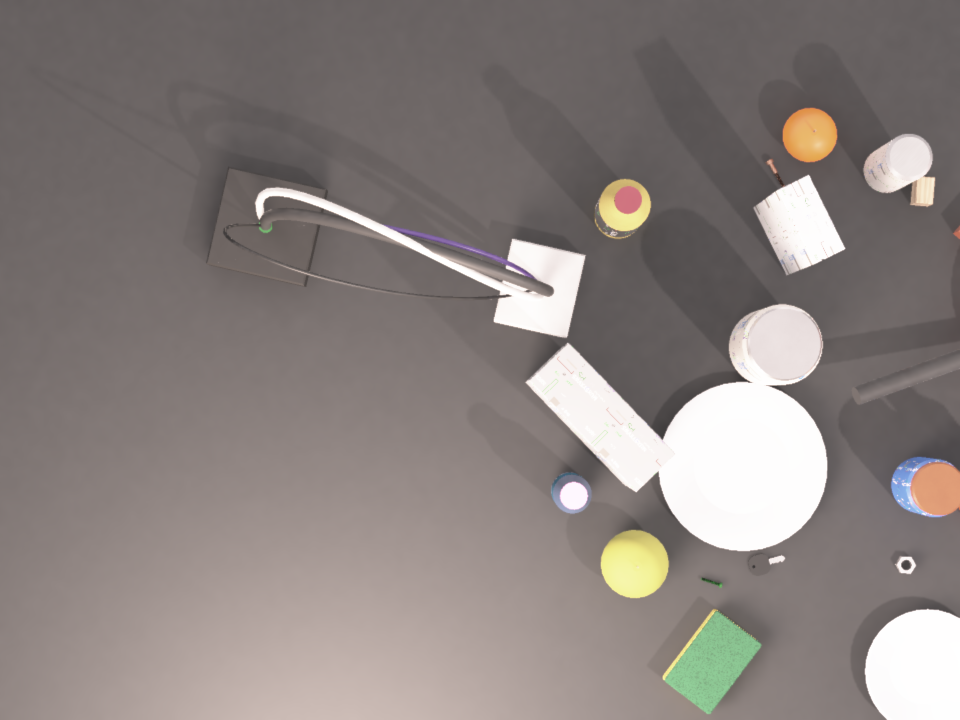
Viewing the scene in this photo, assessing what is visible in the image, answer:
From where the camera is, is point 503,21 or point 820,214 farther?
point 503,21

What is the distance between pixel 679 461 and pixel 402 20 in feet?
2.036

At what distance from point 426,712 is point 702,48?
2.809ft

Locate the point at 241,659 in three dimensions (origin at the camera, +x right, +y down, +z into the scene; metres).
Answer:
(-0.283, 0.356, 2.282)

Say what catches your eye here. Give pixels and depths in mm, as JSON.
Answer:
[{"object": "plate", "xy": [916, 667], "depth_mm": 2274}, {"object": "block", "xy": [923, 191], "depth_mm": 2261}]

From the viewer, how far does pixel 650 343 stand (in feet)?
7.504

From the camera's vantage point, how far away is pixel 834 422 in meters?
2.284

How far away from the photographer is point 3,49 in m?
2.298

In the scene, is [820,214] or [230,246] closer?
[820,214]

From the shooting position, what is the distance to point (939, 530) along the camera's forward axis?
2281 millimetres

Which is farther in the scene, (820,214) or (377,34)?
(377,34)

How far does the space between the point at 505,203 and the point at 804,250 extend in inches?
14.90

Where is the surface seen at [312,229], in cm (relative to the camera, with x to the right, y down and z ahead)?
(-19.7, -15.3, 226.0)

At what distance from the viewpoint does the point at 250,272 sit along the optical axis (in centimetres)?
226.0

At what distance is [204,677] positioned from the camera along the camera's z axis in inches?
89.82

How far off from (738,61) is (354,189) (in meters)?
0.483

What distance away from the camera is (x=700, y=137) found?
2292 mm

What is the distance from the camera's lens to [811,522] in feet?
7.486
